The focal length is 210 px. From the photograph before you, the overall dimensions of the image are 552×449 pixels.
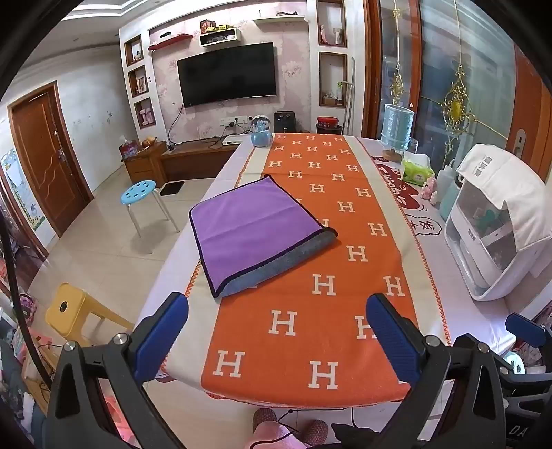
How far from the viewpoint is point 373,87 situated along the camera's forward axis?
51.06 inches

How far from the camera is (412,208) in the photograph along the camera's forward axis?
0.56 metres

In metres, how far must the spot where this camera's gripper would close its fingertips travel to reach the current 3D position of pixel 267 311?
0.25

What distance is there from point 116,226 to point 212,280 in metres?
2.12

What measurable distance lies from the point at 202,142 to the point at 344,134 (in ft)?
5.46

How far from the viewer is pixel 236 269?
0.43 meters

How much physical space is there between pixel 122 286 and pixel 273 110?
228.2 centimetres

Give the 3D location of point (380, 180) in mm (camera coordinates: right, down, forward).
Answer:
(383, -195, 688)

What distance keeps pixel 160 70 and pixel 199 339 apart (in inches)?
112.77

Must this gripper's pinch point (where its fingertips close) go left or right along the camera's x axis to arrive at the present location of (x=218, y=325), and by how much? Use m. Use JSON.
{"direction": "left", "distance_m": 0.100}

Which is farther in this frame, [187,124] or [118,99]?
[118,99]

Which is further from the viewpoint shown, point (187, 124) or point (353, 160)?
point (187, 124)

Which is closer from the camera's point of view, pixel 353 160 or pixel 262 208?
pixel 262 208

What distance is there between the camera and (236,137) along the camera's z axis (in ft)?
7.16

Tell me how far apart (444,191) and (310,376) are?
0.68m

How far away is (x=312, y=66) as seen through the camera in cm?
164.2

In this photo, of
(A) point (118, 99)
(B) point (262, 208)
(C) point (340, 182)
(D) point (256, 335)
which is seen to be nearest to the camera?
(D) point (256, 335)

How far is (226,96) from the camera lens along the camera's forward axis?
196.6 cm

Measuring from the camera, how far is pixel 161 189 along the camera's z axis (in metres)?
2.27

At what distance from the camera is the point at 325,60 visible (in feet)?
5.34

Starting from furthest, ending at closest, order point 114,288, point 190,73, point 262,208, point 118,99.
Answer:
point 118,99, point 190,73, point 114,288, point 262,208

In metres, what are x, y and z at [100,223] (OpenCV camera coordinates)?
(-2.055, -0.118, 1.885)

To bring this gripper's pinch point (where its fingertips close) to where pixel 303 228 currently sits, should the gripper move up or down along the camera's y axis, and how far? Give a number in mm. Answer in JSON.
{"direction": "up", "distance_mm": 48}

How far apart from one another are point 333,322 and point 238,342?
167 millimetres

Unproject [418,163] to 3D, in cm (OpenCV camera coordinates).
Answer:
(55.3, -26.9, 64.9)

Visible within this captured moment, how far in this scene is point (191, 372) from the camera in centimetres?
27.6

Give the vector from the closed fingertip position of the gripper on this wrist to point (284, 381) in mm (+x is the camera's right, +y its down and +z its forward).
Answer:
(15, 191, 137)
